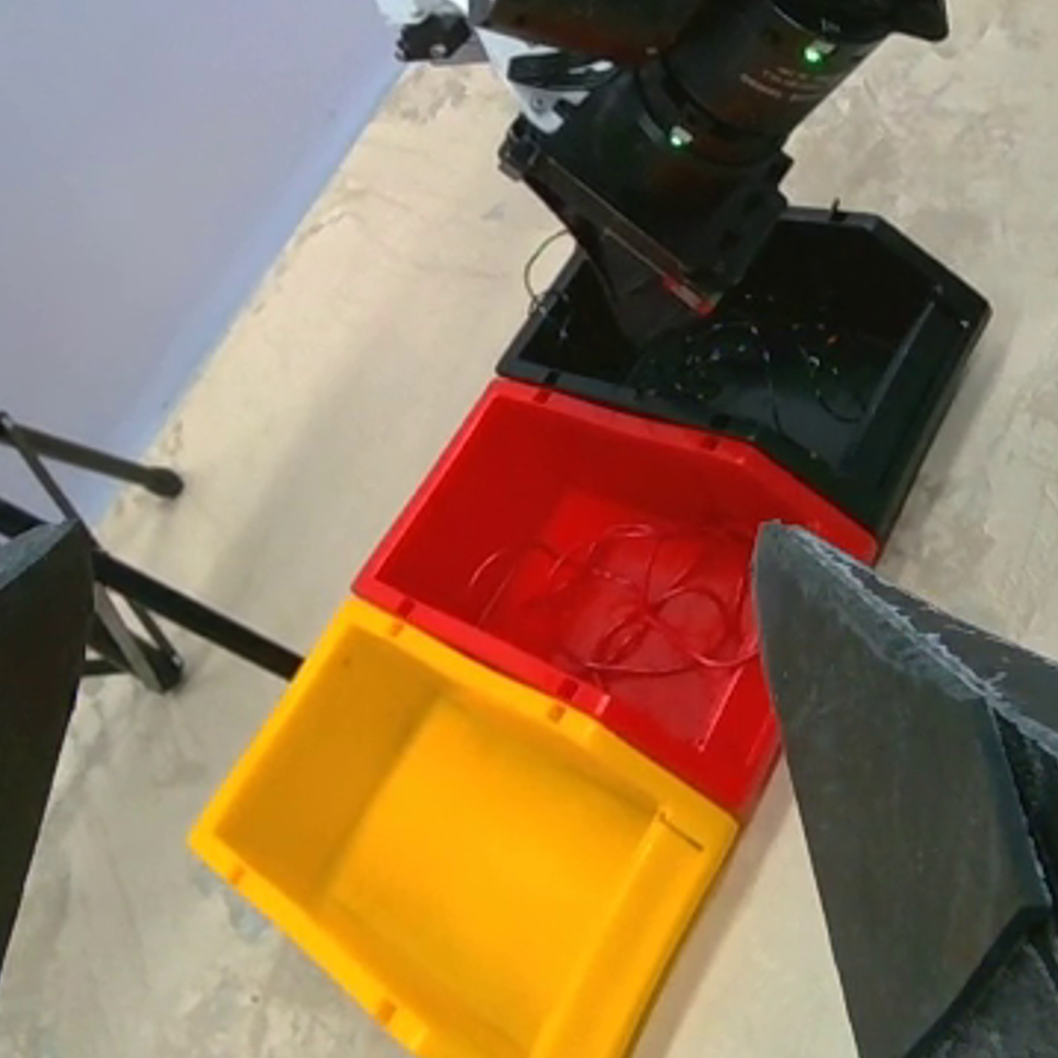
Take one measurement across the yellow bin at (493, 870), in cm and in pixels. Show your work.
Physical size ≈ 18.0 cm
Edge pixels: (266, 725), (654, 988)
Size in pixels = √((654 - 266)² + (988 - 725)²) = 469 px
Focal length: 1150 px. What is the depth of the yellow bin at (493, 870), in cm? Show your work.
Depth = focal length · physical size / size in pixels = 1150 · 18.0 / 469 = 44.1 cm
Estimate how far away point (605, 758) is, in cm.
40.5
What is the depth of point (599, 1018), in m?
0.38
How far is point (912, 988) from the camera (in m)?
0.10
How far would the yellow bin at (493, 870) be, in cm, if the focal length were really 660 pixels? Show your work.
Depth = focal length · physical size / size in pixels = 660 · 18.0 / 469 = 25.3 cm
